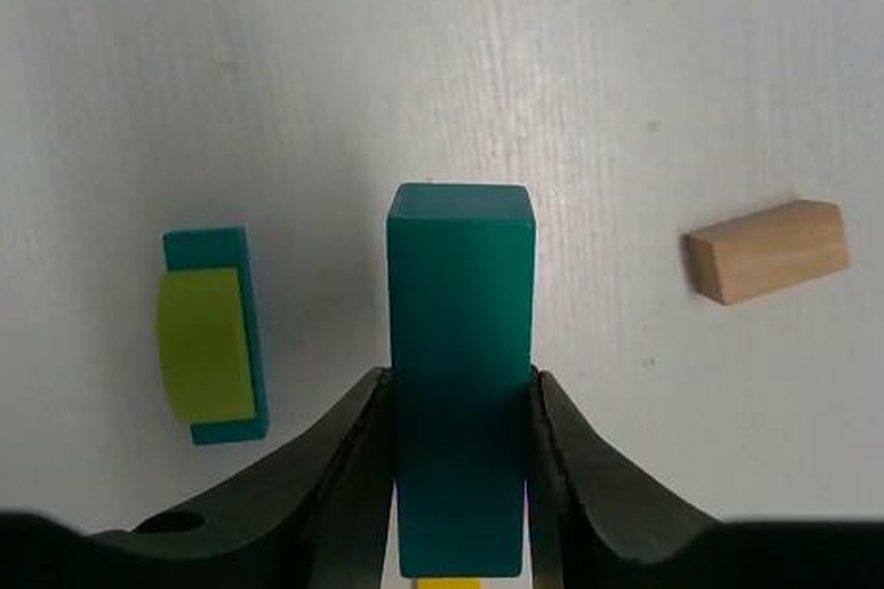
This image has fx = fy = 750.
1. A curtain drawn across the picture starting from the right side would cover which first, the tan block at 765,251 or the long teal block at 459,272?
the tan block
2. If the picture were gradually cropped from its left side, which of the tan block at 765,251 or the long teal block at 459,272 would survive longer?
the tan block
